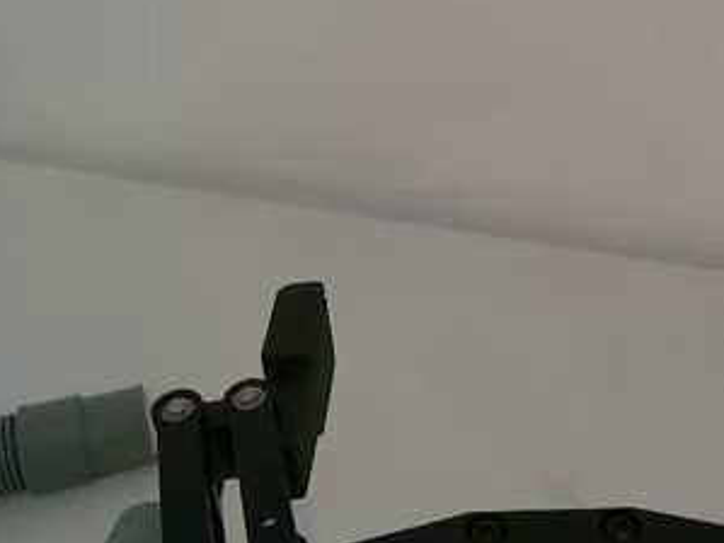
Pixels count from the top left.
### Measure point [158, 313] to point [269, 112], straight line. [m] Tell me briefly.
Roughly 0.131 metres.

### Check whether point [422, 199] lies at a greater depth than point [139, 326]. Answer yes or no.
Yes.

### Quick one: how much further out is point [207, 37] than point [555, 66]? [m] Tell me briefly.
The gap is 0.064 metres.

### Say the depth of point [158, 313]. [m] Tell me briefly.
It's about 0.388 metres away.

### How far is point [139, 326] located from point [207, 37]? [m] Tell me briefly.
Estimated: 0.158 metres.

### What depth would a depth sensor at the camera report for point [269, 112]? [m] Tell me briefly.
Close to 0.473 metres.

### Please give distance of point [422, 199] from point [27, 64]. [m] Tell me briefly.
Looks like 0.221 metres.

